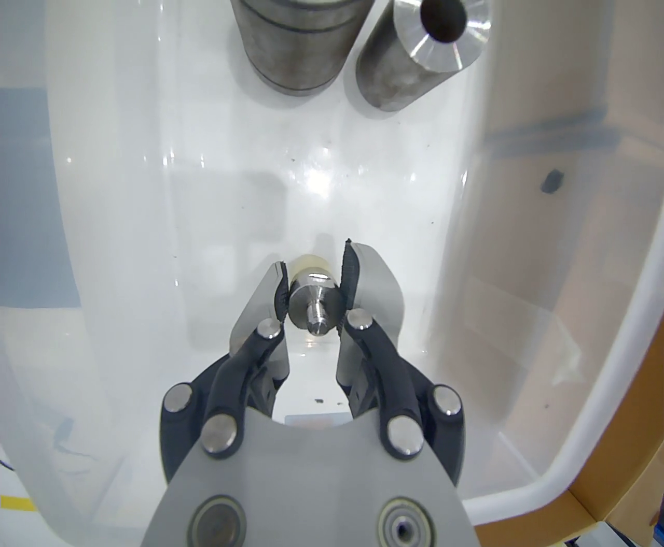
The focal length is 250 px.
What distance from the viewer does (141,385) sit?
0.160m

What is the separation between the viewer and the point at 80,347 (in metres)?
0.148

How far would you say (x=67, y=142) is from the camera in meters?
0.113

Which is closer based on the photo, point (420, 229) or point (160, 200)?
point (160, 200)

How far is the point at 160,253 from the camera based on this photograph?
5.44 inches

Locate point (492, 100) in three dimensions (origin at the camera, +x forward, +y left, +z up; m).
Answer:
(0.129, -0.093, 0.090)

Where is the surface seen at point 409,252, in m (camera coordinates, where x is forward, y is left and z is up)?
(0.159, -0.055, 0.007)

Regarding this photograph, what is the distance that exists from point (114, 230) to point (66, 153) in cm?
4.3

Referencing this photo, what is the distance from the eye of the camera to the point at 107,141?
11.7cm

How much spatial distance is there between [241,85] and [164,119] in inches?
1.66

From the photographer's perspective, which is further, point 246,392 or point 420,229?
point 420,229

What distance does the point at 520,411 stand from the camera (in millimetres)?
110

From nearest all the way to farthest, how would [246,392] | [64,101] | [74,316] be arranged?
[246,392], [64,101], [74,316]

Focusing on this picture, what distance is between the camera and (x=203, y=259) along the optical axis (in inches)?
5.63

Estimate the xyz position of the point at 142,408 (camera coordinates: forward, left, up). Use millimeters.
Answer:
(164, 124, -100)

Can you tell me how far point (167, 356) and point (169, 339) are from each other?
0.042 feet

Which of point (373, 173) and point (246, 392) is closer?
point (246, 392)

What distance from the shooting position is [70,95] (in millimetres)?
107

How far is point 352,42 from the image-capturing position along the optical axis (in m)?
0.091

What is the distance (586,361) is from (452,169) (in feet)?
0.375

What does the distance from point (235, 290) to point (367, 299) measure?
0.290 ft

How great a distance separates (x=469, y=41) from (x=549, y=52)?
0.172 feet

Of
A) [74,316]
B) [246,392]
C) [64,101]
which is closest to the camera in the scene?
[246,392]
